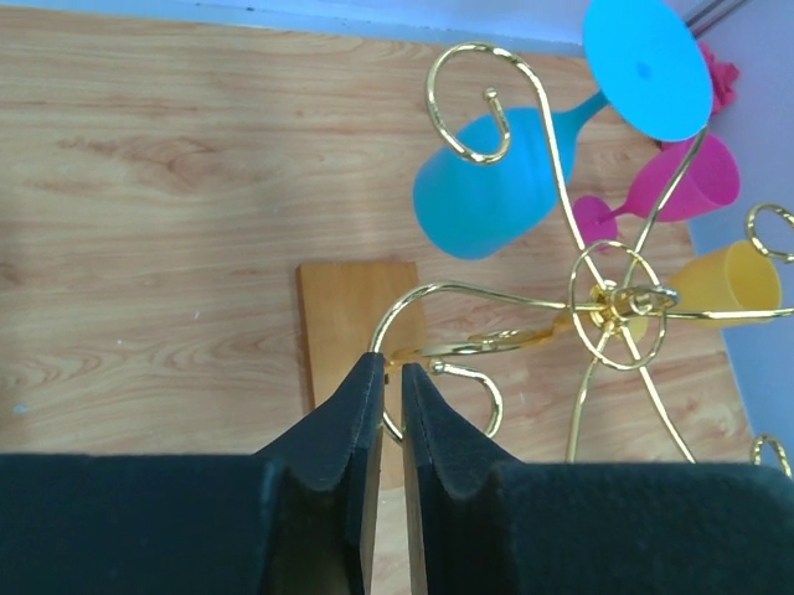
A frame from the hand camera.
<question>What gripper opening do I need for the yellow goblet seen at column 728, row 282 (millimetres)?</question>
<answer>62 millimetres</answer>
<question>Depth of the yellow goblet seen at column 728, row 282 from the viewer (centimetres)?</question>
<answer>55.1 centimetres</answer>
